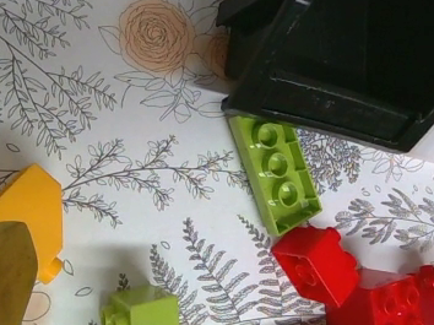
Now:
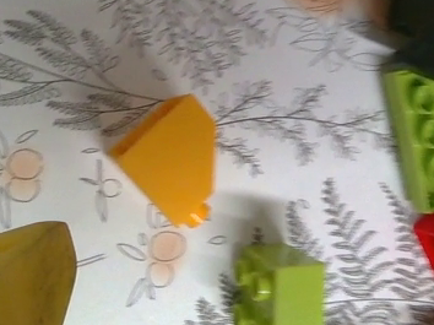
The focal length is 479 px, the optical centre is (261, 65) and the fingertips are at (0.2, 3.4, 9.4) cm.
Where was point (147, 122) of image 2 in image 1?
out of view
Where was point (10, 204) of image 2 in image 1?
out of view
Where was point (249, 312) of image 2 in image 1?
out of view
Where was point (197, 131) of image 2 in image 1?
[43, 195]
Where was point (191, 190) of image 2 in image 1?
[44, 249]
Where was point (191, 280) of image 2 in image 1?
out of view
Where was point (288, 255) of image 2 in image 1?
[155, 295]
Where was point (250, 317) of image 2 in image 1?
out of view
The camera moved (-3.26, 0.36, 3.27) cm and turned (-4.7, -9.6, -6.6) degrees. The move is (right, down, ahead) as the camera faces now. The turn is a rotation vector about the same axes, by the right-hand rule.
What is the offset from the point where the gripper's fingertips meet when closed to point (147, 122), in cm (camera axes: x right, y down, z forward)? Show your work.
In image 1: out of view, so can't triangulate
Depth by eye ≈ 16.2 cm
Right of the camera = (x − centre x) × depth ÷ focal length = (147 − 261) × 16.2 ÷ 479 = -3.9 cm
Down from the camera = (y − centre y) × depth ÷ focal length = (122 − 65) × 16.2 ÷ 479 = 1.9 cm
From the fingertips = (right, down, depth) − fingertips = (-3.9, 1.9, 16.2) − (0.2, 3.4, 9.4) = (-4.1, -1.5, 6.8) cm
Between the fingers? no
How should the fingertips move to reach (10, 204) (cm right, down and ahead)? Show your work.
In image 1: out of view, so can't triangulate
Depth by eye ≈ 15.6 cm
Right of the camera = (x − centre x) × depth ÷ focal length = (10 − 261) × 15.6 ÷ 479 = -8.2 cm
Down from the camera = (y − centre y) × depth ÷ focal length = (204 − 65) × 15.6 ÷ 479 = 4.5 cm
From the fingertips = (right, down, depth) − fingertips = (-8.2, 4.5, 15.6) − (0.2, 3.4, 9.4) = (-8.4, 1.1, 6.2) cm
Between the fingers? no
